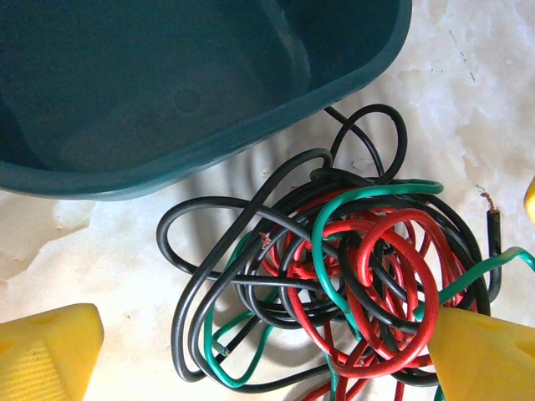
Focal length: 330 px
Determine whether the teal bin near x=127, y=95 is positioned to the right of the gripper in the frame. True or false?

false

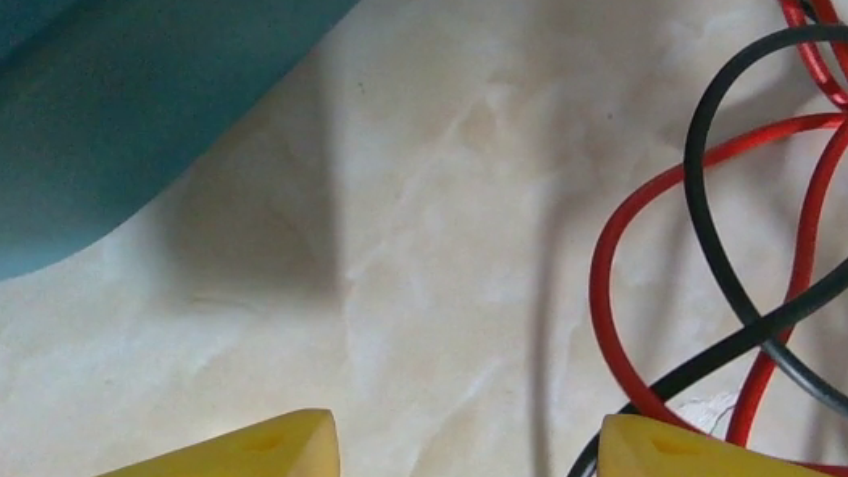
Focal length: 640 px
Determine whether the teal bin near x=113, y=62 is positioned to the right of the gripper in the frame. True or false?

false

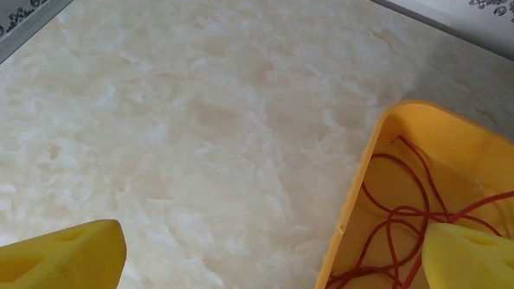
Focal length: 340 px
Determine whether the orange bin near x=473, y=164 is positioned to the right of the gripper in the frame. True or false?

true

